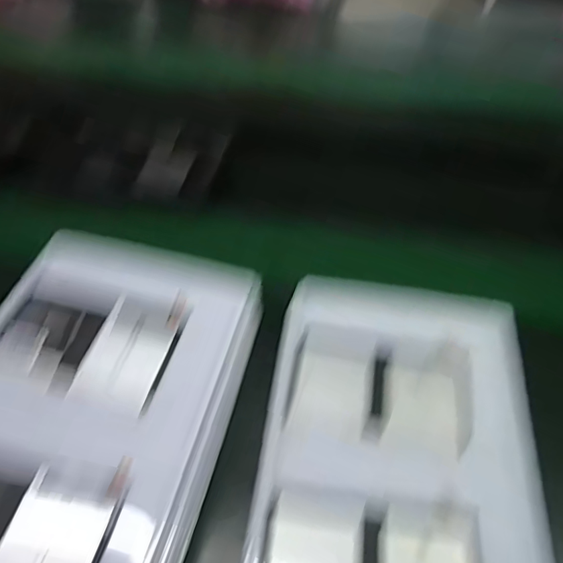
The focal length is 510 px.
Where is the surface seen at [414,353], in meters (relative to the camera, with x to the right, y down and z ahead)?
(0.141, 0.070, 0.550)

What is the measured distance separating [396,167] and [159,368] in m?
0.849

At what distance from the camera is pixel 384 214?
1.193m

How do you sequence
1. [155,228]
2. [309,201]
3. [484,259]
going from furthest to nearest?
1. [484,259]
2. [309,201]
3. [155,228]

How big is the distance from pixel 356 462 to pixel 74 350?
28.5 cm

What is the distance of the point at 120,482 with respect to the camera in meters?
0.445

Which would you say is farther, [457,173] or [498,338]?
[457,173]

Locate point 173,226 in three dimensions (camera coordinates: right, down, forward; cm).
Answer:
(-15.1, -8.4, 72.3)

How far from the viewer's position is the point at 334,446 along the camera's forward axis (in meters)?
0.502

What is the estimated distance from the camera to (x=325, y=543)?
46.1 centimetres

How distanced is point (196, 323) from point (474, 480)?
0.965 feet

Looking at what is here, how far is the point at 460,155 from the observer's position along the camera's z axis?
1112 mm

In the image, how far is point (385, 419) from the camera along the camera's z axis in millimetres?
515

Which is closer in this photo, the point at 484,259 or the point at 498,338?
the point at 498,338

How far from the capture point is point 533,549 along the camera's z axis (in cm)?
45.0

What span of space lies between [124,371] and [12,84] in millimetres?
561

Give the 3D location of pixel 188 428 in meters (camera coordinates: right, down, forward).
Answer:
(-0.079, 0.121, 0.466)

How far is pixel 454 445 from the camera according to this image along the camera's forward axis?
0.504m

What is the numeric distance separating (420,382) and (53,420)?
346mm

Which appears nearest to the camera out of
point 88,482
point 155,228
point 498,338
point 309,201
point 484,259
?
point 88,482

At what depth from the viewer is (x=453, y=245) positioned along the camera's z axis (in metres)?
1.119

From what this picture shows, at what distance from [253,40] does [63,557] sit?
1.356 m

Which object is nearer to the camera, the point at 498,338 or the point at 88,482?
the point at 88,482
